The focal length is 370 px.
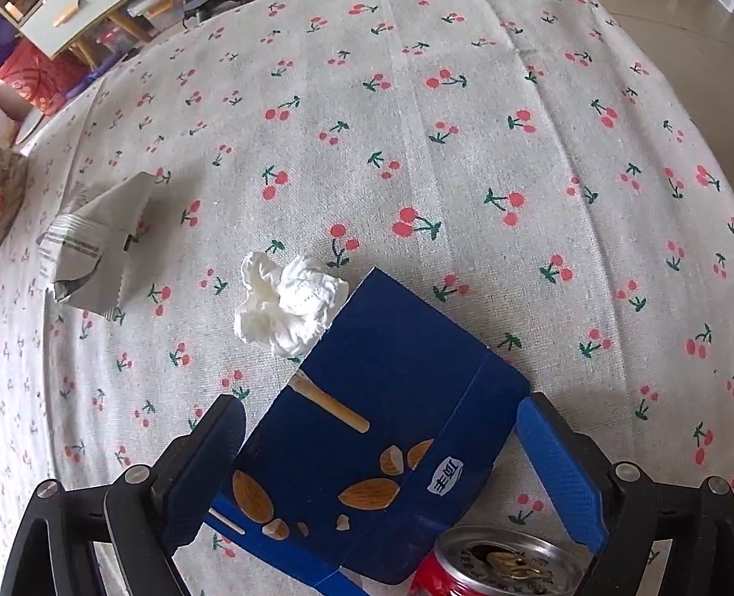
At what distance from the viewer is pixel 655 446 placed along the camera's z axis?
0.10m

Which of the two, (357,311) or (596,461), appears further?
(357,311)

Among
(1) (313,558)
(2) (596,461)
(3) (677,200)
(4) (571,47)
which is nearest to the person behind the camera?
(2) (596,461)

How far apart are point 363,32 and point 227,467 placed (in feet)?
0.70

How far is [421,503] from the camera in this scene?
10.0cm

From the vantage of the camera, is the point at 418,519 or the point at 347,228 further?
the point at 347,228

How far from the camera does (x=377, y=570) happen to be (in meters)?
0.10

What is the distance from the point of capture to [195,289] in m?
0.15

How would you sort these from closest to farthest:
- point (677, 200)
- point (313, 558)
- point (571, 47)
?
point (313, 558) < point (677, 200) < point (571, 47)

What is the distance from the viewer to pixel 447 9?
0.16 meters

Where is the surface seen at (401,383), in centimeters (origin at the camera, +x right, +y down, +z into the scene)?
(1.0, 2.6, 10.7)

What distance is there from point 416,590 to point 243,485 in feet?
0.20

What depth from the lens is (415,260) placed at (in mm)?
132

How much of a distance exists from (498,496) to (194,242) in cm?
16.5

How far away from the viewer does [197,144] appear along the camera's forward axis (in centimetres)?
17.0

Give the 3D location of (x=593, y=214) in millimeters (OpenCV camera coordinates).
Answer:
(88, -33, 121)

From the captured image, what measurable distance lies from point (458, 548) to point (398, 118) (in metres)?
0.17

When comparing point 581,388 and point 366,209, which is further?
point 366,209

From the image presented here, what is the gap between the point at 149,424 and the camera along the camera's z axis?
0.466 ft

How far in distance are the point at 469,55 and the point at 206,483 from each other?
0.666ft

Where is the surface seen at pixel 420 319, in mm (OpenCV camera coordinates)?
(16, 7, 110)

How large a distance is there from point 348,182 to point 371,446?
0.10m

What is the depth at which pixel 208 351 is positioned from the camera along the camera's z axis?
14.3 cm
